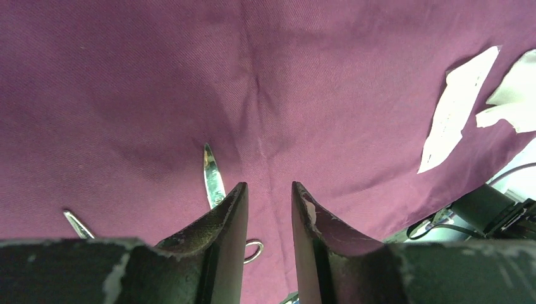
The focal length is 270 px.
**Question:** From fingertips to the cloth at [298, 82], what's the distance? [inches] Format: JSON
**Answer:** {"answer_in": 2.3}

